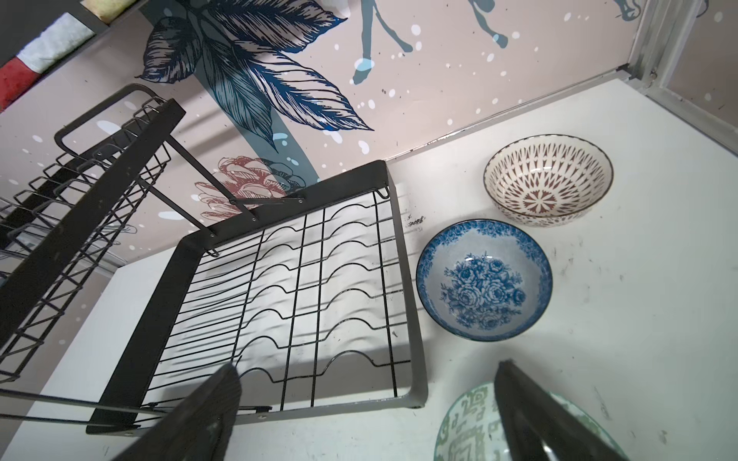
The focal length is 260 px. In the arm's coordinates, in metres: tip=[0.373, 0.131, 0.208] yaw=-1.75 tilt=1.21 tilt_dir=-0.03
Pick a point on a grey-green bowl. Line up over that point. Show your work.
Grey-green bowl: pixel (467, 423)
Where the gripper would land: (444, 428)
Gap right in the picture ~ 0.024 m
Gap up in the picture ~ -0.001 m
Picture right, in the arm's axes = (cos(yaw), sin(yaw)) = (cos(-1.75), sin(-1.75)) = (-0.178, -0.984)
Picture up, in the arm's axes = (-sin(yaw), cos(yaw)) = (0.984, -0.178)
Move = gap right * picture right + gap up * picture up = 0.024 * (-0.178, -0.984) + (-0.001) * (0.984, -0.178) = (-0.005, -0.023) m
Goal = tip + move = (0.373, 0.131) + (-0.005, -0.023) = (0.368, 0.108) m
Distance to move = sqrt((-0.005)**2 + (-0.023)**2) = 0.024 m
Already lined up (within 0.02 m)? 0.024 >= 0.02, so no
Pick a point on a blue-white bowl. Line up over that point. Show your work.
Blue-white bowl: pixel (484, 279)
Where the gripper would land: (444, 428)
Gap right in the picture ~ 0.070 m
Gap up in the picture ~ 0.122 m
Picture right, in the arm's axes = (cos(yaw), sin(yaw)) = (cos(-1.75), sin(-1.75)) = (-0.178, -0.984)
Picture up, in the arm's axes = (-sin(yaw), cos(yaw)) = (0.984, -0.178)
Move = gap right * picture right + gap up * picture up = 0.070 * (-0.178, -0.984) + 0.122 * (0.984, -0.178) = (0.108, -0.091) m
Goal = tip + move = (0.373, 0.131) + (0.108, -0.091) = (0.481, 0.040) m
Distance to move = sqrt(0.108**2 + (-0.091)**2) = 0.141 m
Already lined up (within 0.02 m)? 0.141 >= 0.02, so no
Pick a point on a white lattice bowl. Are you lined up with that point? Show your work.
White lattice bowl: pixel (546, 180)
Where the gripper would land: (444, 428)
Gap right in the picture ~ 0.170 m
Gap up in the picture ~ 0.220 m
Picture right, in the arm's axes = (cos(yaw), sin(yaw)) = (cos(-1.75), sin(-1.75)) = (-0.178, -0.984)
Picture up, in the arm's axes = (-sin(yaw), cos(yaw)) = (0.984, -0.178)
Move = gap right * picture right + gap up * picture up = 0.170 * (-0.178, -0.984) + 0.220 * (0.984, -0.178) = (0.186, -0.206) m
Goal = tip + move = (0.373, 0.131) + (0.186, -0.206) = (0.559, -0.075) m
Distance to move = sqrt(0.186**2 + (-0.206)**2) = 0.278 m
Lined up (within 0.02 m)? 0.278 >= 0.02, so no
